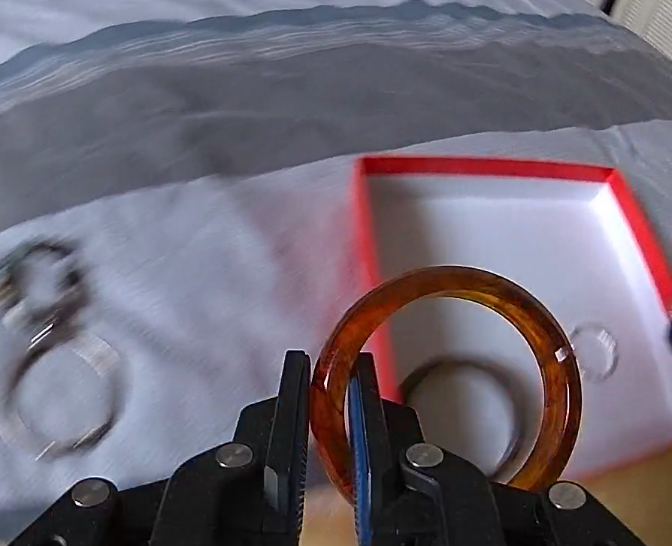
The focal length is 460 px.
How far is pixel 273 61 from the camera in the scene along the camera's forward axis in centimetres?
38.9

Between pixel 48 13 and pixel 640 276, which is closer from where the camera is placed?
pixel 640 276

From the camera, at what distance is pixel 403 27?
0.459 meters

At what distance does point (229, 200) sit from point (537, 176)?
0.214 metres

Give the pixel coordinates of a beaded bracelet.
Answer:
(40, 276)

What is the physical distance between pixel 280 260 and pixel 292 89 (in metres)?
0.175

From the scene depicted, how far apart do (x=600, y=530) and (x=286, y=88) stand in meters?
0.376

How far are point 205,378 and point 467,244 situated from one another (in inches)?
7.19

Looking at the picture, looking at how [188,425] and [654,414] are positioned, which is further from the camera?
[654,414]

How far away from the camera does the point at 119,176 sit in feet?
0.948

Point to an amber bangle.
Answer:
(559,374)

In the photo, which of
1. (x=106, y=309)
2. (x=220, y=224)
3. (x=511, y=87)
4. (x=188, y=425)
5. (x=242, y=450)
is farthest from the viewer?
(x=511, y=87)

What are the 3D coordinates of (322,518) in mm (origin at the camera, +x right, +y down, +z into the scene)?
(-6, 113, 192)

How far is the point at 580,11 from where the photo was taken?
619 mm

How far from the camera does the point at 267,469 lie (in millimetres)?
78

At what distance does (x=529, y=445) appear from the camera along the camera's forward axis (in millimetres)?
225

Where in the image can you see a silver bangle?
[63,396]

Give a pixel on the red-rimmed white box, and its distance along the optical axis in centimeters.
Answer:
(507,216), 31.4 centimeters

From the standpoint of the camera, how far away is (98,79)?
0.349m

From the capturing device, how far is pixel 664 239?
321 millimetres

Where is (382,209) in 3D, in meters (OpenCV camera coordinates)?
(0.030, -0.042, 0.302)
